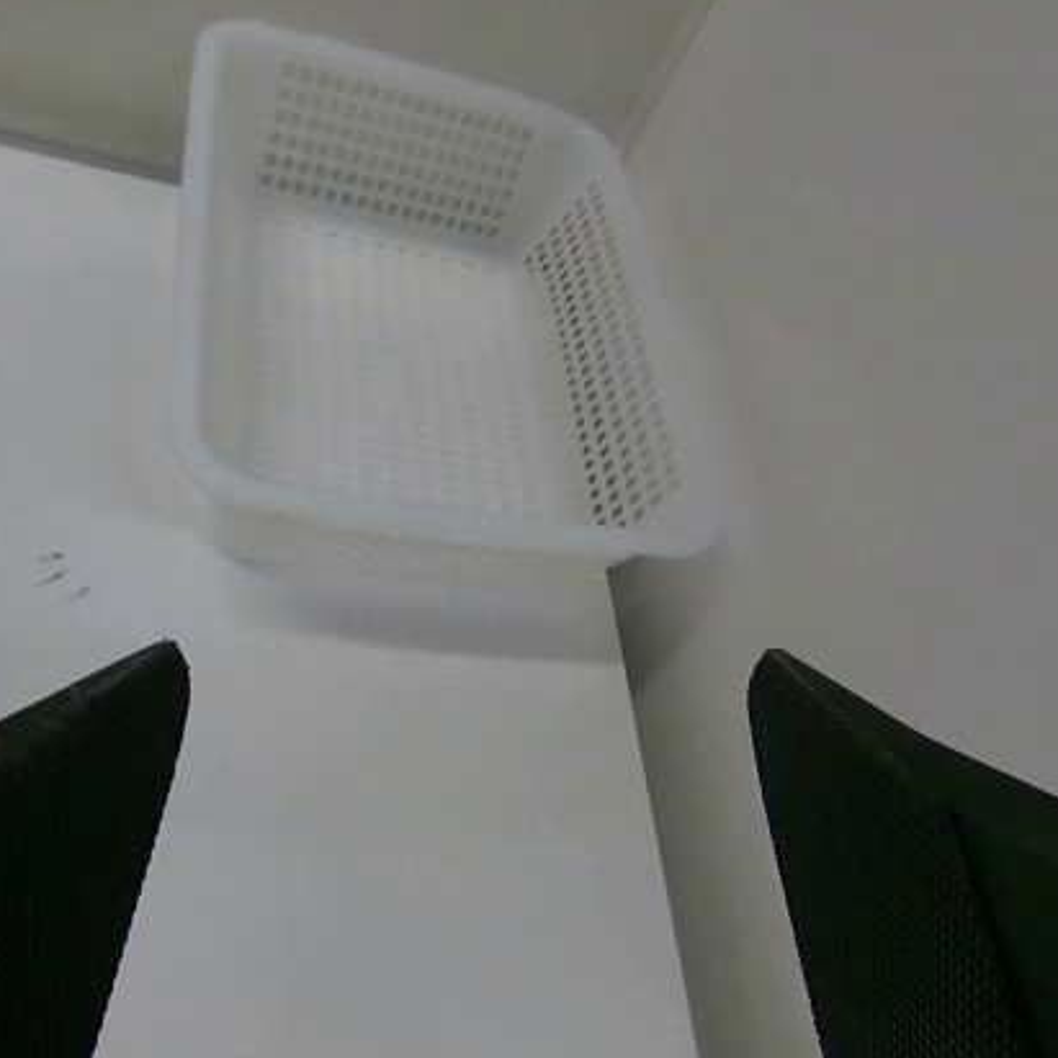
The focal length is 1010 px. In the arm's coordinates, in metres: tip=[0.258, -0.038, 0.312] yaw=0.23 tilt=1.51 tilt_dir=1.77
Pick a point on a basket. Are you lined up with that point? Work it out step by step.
Basket: at (431, 534)
Where the gripper would land if lowered vertically: (210, 1033)
Gap right in the picture ≈ 0.050 m
Gap up in the picture ≈ 0.183 m
Picture right, in the arm's axes = (cos(yaw), sin(yaw)) = (cos(0.23), sin(0.23)) = (0.974, 0.228)
Picture up, in the arm's axes = (-sin(yaw), cos(yaw)) = (-0.228, 0.974)
Move = gap right × picture right + gap up × picture up = 0.050 × (0.974, 0.228) + 0.183 × (-0.228, 0.974) = (0.007, 0.190) m
Target = tip + move = (0.258, -0.038) + (0.007, 0.190) = (0.265, 0.152) m
Distance to move = √(0.007² + 0.190²) = 0.190 m
Lined up (within 0.02 m)? 0.190 ≥ 0.02, so no
